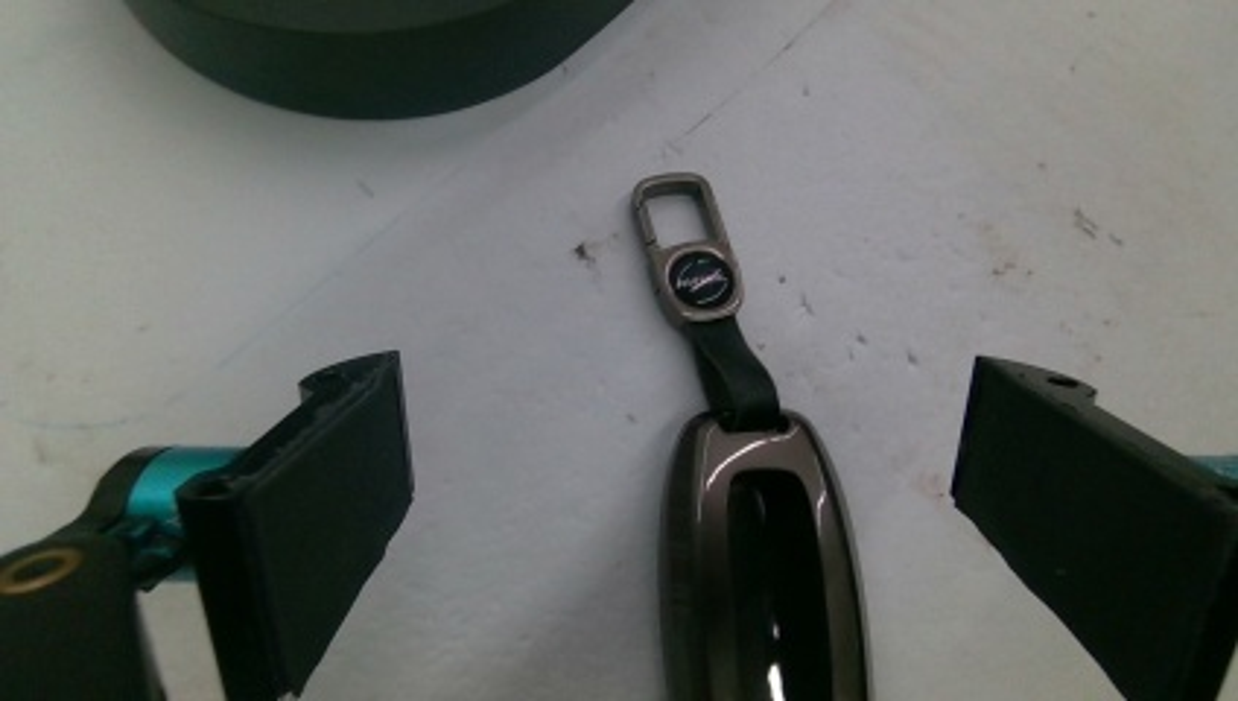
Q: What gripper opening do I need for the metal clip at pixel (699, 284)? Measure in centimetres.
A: 2.1
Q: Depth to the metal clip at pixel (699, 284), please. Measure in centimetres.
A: 15.2
